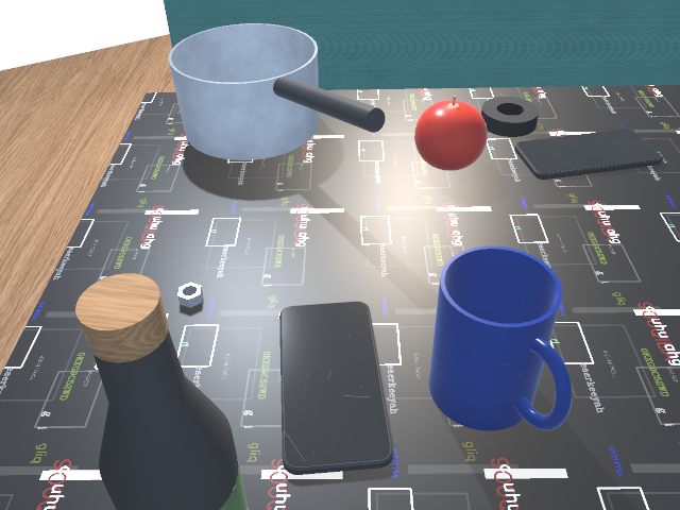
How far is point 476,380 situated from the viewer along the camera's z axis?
1.419 ft

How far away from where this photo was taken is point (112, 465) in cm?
27.6

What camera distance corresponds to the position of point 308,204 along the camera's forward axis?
67.9 cm

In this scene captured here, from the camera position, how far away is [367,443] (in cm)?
44.8

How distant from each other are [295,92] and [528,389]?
376mm

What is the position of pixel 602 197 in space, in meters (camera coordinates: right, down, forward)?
(0.273, -0.060, 0.678)

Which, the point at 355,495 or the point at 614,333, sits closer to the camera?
the point at 355,495

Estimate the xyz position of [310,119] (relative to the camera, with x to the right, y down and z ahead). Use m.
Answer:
(-0.034, -0.159, 0.765)

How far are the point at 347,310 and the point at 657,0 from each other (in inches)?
31.29

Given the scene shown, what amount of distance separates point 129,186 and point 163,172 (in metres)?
0.041

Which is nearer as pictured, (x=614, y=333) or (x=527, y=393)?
(x=527, y=393)

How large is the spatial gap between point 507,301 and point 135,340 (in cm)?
31.4

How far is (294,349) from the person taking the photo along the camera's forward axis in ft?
1.691

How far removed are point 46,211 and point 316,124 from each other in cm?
144.1

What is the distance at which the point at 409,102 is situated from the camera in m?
0.848

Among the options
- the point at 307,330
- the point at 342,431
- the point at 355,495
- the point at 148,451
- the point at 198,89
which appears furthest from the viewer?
the point at 198,89

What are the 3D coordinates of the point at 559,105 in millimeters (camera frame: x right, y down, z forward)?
(280, -190, 833)

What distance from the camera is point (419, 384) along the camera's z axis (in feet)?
1.630

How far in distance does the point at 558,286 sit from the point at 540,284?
2.5 centimetres

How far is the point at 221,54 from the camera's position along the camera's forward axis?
825 mm

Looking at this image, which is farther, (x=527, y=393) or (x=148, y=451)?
(x=527, y=393)

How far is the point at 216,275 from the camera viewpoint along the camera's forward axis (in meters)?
0.596

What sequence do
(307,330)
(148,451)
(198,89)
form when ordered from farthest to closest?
(198,89), (307,330), (148,451)
